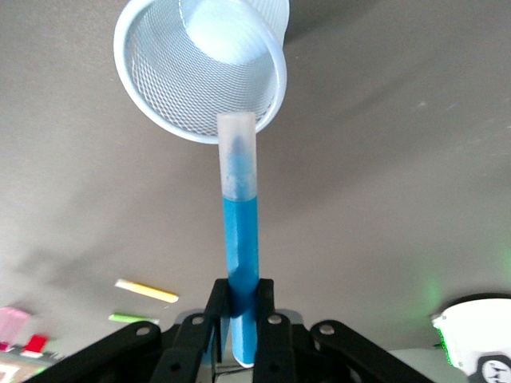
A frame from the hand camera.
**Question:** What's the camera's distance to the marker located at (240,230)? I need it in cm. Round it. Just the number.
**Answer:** 13

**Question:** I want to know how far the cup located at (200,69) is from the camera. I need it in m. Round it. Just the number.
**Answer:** 0.23

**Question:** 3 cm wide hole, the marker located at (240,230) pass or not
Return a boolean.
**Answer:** true

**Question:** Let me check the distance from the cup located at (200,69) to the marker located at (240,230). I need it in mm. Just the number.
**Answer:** 145

